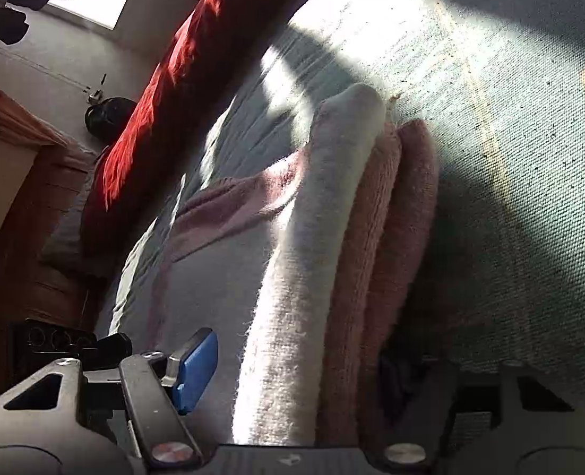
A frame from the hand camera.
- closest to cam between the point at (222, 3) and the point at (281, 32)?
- Of the point at (281, 32) and the point at (222, 3), the one nearer the lens is the point at (281, 32).
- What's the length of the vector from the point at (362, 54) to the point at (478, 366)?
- A string stretched from the point at (362, 54) to the point at (478, 366) would measure 24.7 cm.
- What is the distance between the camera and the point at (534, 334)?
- The camera sees the point at (534, 334) at a depth of 11.1 cm.
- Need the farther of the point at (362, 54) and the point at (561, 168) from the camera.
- Seen from the camera, of the point at (362, 54) and the point at (561, 168) the further one is the point at (362, 54).
